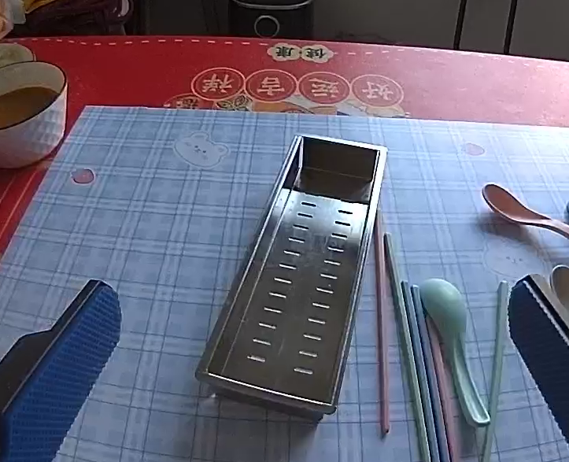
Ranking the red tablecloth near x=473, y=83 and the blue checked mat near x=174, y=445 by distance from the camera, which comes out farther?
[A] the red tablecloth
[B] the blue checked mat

A

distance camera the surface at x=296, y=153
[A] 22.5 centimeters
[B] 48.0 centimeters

B

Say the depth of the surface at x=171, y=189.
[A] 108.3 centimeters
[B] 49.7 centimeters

B

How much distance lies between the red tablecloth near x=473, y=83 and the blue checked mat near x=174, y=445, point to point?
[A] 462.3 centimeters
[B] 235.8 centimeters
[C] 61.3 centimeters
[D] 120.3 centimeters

C

